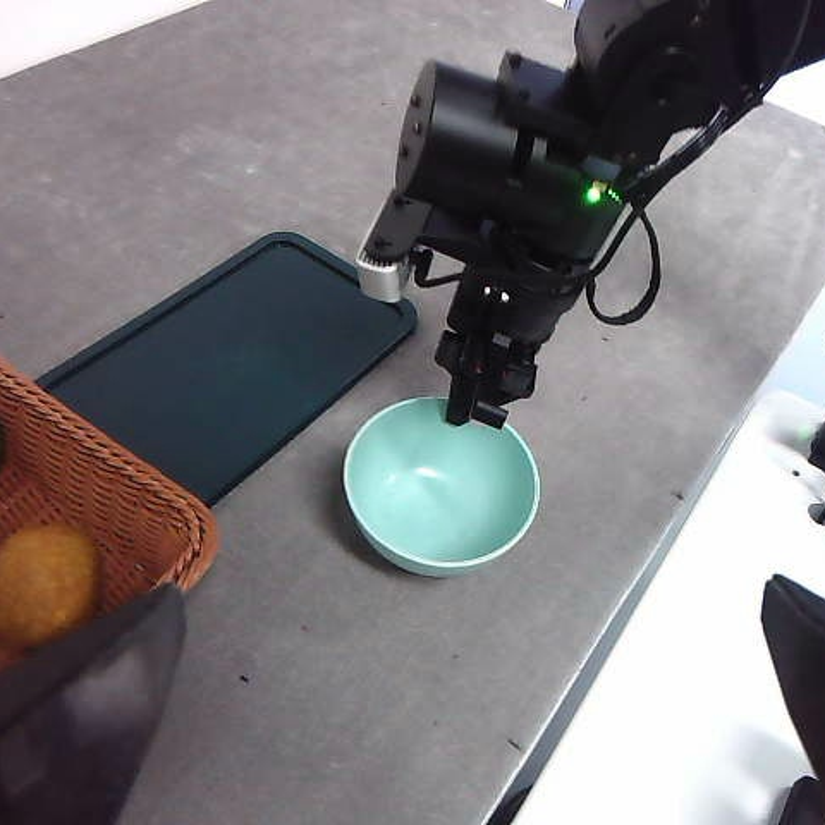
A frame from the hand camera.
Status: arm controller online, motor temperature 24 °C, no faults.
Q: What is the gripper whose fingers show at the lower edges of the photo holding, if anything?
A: Nothing that can be seen.
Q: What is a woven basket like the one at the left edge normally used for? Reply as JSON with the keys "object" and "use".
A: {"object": "woven basket", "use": "holding or carrying items such as fruit"}
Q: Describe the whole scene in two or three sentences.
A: A black robot arm reaches down over a light green bowl on a grey tabletop. A dark rectangular tray lies beside the bowl, and a brown woven basket with a round orange-yellow item in it is at the left. Dark gripper fingers show at the lower left and right edges, and a white surface is visible beyond the table's edge.
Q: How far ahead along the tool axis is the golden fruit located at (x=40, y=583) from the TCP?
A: ~25.0 cm
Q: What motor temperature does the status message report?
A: The reported motor temperature is 24 °C.
